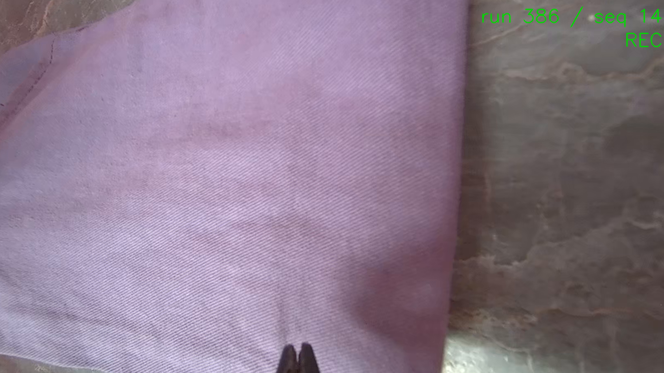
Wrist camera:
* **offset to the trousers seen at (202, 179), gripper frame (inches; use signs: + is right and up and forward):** [-1.6, +1.5, +2.4]
